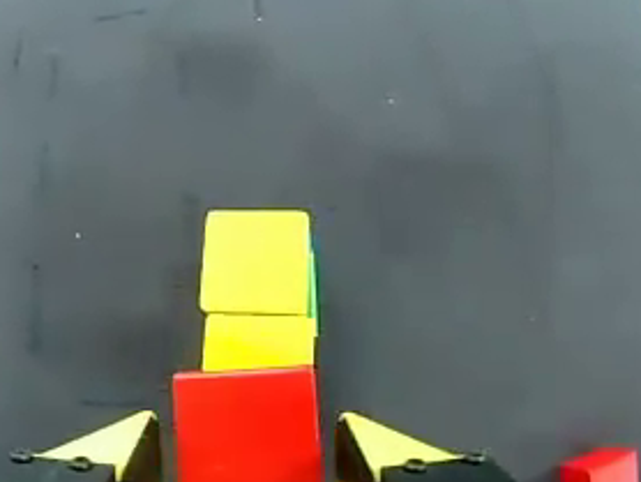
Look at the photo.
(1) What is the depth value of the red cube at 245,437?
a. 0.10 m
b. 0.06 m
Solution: a. 0.10 m
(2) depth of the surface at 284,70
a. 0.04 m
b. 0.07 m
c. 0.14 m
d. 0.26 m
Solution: d. 0.26 m
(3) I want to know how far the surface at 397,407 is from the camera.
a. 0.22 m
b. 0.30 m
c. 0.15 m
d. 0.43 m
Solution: a. 0.22 m
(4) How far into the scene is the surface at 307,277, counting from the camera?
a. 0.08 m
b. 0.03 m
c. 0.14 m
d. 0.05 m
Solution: c. 0.14 m
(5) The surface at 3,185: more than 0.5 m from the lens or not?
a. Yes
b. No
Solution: b. No
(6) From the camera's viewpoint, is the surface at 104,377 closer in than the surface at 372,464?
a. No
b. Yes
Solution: a. No
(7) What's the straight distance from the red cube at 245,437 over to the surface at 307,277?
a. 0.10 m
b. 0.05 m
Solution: b. 0.05 m
